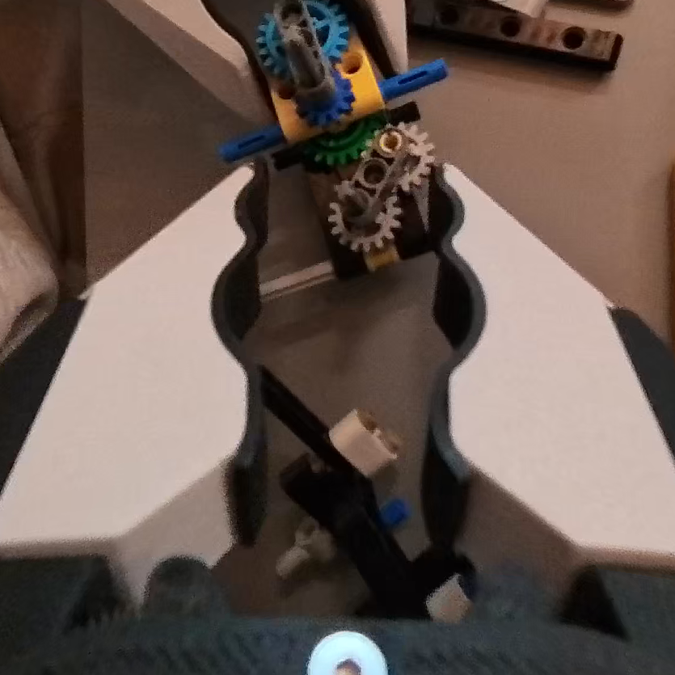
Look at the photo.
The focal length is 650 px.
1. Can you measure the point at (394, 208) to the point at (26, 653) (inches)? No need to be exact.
4 inches
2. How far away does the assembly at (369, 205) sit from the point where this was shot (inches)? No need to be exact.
6 inches
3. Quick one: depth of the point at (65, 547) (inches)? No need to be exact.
3 inches
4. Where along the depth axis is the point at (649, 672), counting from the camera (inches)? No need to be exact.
2 inches
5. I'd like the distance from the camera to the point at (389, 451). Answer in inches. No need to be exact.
6 inches
